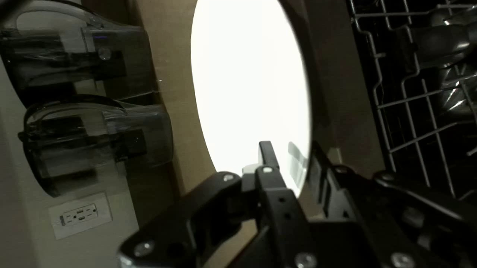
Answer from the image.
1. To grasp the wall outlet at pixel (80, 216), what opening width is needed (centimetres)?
7.9cm
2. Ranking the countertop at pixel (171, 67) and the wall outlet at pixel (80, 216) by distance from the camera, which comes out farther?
The wall outlet
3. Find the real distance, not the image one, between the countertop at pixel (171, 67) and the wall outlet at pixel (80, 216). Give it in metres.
0.446m
